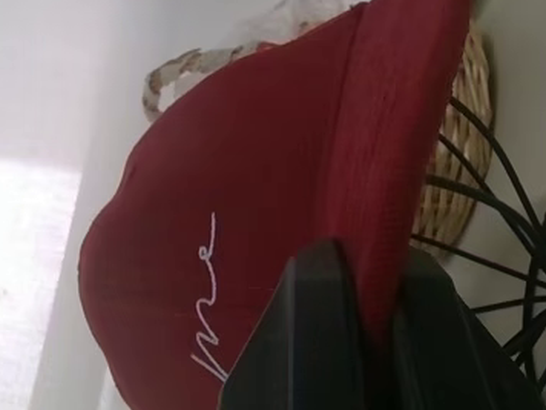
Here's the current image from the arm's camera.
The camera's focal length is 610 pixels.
[INFO] spatial distance the spot at pixel (419, 317) to the spot at pixel (402, 105) (metres): 0.028
[INFO] the spot at pixel (146, 140) depth (from camera) (metres): 0.195
[INFO] depth at the spot at pixel (405, 254) (metres): 0.073
[INFO] measured depth of the spot at pixel (397, 340) (metres): 0.067
